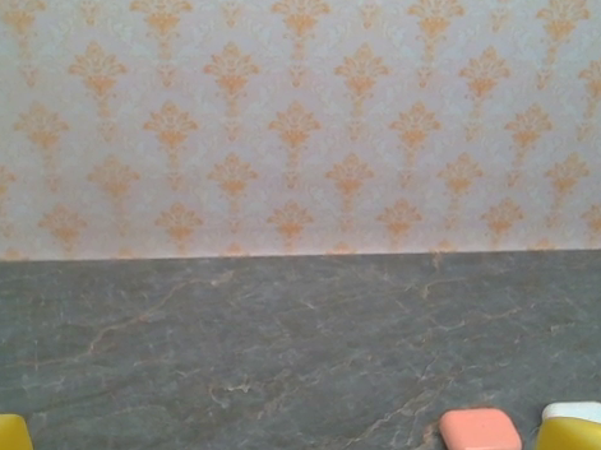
the point at column 453, row 436–the point at column 587, row 231 distance (centimeters): 45
far object the point at column 453, row 436 vs the point at column 442, row 153: point at column 442, row 153
camera distance the point at column 486, row 258 minus the point at column 221, row 318 (centimeters): 13
more distant of the point at column 587, row 231 / the point at column 458, row 52: point at column 587, row 231
camera range to the point at column 507, row 162 (centimeters): 65
Euclidean distance the point at column 442, row 153 to the point at column 507, row 162 (centimeters): 9
